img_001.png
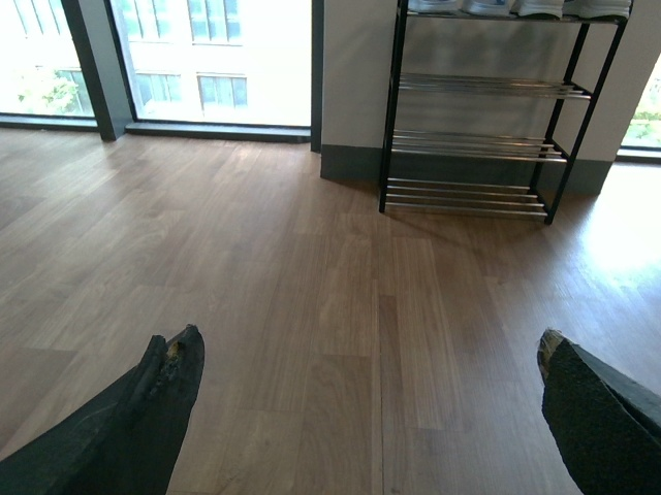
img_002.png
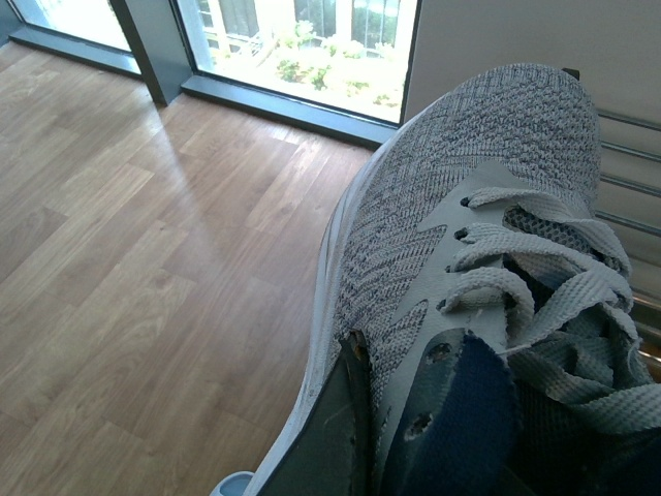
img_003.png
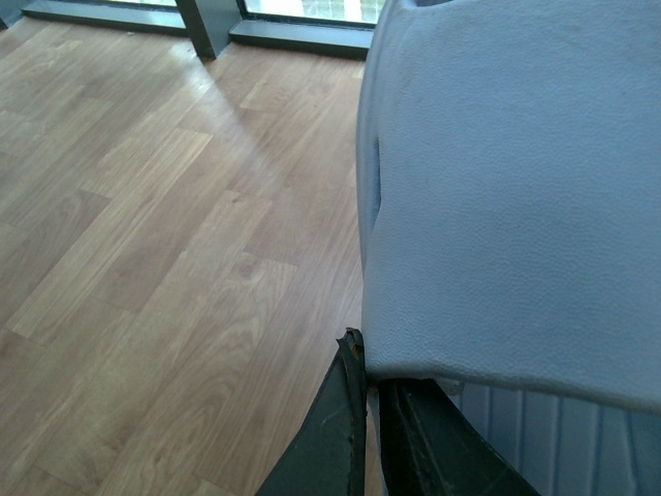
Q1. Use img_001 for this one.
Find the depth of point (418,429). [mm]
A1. 616 mm

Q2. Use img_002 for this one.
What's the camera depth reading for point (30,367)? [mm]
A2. 811 mm

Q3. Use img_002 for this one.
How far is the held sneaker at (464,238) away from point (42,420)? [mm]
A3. 918 mm

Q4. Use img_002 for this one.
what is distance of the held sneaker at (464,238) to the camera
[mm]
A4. 93 mm

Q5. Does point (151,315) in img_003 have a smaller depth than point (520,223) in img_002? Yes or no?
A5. No

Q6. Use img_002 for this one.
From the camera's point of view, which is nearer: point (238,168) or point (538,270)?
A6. Point (538,270)

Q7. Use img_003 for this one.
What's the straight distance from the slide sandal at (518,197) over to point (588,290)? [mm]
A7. 19 mm

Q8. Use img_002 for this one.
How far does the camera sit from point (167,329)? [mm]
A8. 856 mm

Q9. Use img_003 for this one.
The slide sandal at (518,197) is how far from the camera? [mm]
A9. 71 mm

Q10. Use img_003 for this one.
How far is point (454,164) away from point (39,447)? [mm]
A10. 751 mm

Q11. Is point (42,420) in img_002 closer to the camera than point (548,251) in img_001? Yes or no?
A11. Yes

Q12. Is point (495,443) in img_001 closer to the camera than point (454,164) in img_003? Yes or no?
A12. No

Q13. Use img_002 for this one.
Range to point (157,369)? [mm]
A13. 806 mm

